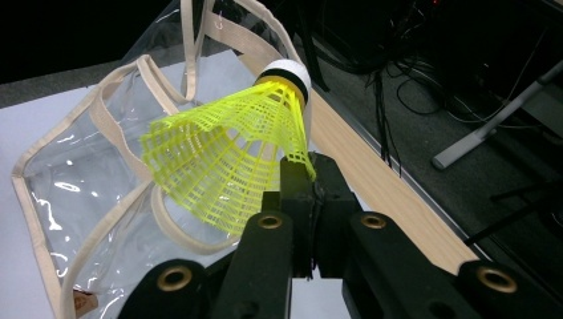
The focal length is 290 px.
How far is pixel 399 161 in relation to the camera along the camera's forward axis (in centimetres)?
129.8

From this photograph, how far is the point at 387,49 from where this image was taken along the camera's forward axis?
1.584 m

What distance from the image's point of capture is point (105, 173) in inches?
13.99

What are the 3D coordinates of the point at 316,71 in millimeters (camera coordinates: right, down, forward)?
(181, -445, 1462)

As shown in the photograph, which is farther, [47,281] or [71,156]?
[71,156]

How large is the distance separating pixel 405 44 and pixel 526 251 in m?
1.177

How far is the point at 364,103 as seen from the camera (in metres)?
1.492

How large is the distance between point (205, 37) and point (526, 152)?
1777 mm

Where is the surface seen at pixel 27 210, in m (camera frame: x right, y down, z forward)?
(-0.276, 0.056, 0.312)

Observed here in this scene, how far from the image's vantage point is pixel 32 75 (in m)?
1.011

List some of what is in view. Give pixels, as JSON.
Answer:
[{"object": "shuttlecock", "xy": [229, 156]}]

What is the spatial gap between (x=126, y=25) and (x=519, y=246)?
176.7 cm

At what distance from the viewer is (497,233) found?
3.839 feet

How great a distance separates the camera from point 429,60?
1781 millimetres

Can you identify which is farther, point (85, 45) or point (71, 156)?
point (85, 45)

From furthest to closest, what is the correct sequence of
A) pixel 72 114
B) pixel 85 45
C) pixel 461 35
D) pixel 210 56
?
1. pixel 461 35
2. pixel 85 45
3. pixel 210 56
4. pixel 72 114

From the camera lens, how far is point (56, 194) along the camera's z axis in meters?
0.330

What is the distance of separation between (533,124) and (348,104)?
881mm
